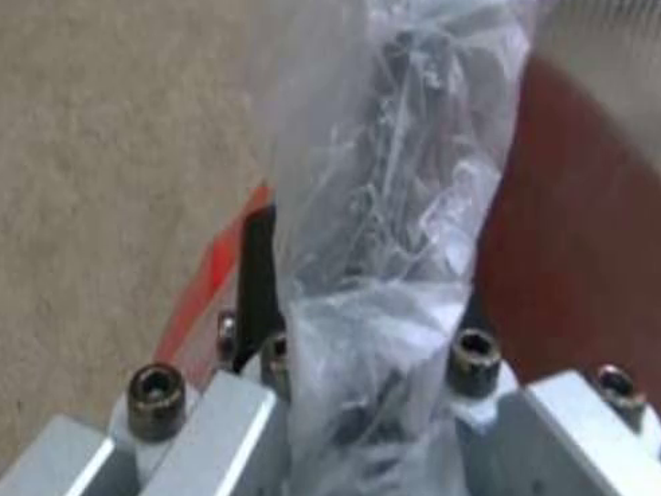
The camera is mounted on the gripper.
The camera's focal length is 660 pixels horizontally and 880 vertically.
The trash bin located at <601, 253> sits 0.22 m from the camera.
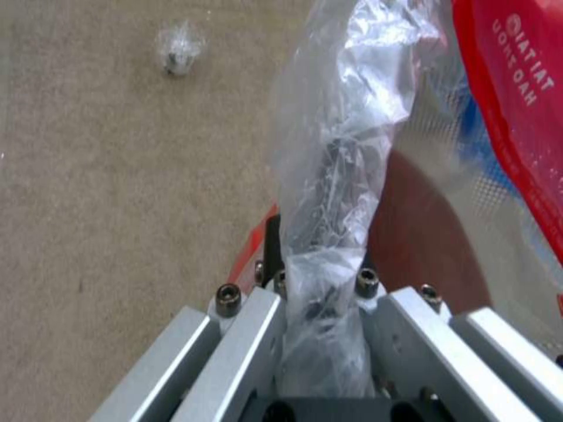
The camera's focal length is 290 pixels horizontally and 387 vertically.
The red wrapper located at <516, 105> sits 0.09 m from the camera.
